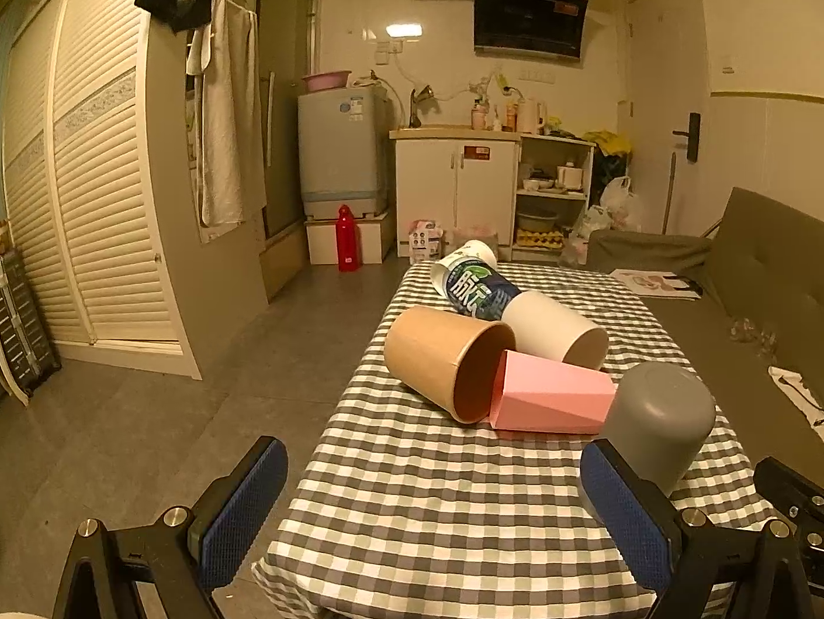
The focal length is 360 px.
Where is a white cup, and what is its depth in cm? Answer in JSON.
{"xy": [554, 327], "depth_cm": 32.1}
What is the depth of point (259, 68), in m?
1.22
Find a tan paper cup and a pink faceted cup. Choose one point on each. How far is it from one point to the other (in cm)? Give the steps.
Tan paper cup: pixel (446, 363), depth ≈ 26.4 cm
Pink faceted cup: pixel (549, 398), depth ≈ 25.6 cm
Offset in the image plane ≈ 8.1 cm
Depth offset = 26.4 - 25.6 = 0.8 cm
Distance = √(offset in the image plane² + depth offset²) = √(8.1² + 0.8²) = 8.1 cm
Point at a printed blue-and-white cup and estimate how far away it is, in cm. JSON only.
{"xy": [475, 286], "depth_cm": 40.7}
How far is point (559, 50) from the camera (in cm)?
169.4
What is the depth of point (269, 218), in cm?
166.7
